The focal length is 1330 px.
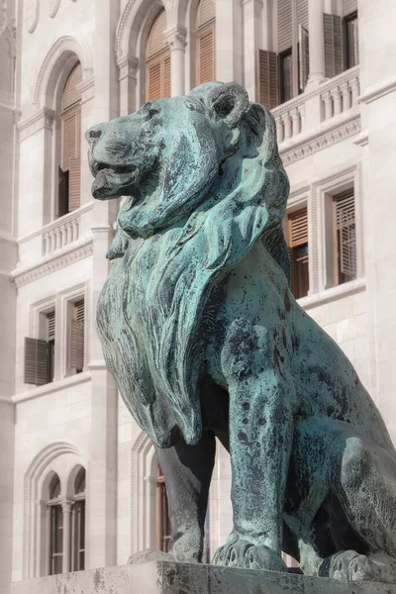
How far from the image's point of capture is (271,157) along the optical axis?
12.2 feet

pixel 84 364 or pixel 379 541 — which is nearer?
pixel 379 541

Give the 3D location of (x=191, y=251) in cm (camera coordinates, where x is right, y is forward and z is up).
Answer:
(-2, 357, 12)

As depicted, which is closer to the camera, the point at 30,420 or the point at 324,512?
the point at 324,512

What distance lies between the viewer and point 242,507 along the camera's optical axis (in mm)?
3535

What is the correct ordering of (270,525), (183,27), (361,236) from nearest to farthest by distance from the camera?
(270,525), (361,236), (183,27)

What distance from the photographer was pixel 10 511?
24.7m

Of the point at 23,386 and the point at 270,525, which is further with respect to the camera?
the point at 23,386

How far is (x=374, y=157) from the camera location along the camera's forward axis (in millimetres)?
16625

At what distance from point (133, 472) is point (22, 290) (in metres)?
5.48

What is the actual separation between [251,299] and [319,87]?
638 inches

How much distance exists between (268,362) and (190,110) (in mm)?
755

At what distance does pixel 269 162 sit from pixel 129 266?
487 millimetres

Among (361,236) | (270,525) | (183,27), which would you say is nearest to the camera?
(270,525)

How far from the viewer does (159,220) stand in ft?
11.9

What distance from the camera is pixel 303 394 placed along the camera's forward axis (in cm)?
374

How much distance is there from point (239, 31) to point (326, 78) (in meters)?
2.27

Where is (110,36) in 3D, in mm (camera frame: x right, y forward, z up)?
(-1575, 23953, 4689)

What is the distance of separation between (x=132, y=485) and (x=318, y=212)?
5792 mm

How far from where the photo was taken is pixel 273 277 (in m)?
3.74

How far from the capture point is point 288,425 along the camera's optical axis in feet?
11.8

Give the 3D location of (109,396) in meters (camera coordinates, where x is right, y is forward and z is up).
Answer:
(-1.46, 21.97, -1.64)

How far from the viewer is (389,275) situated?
628 inches
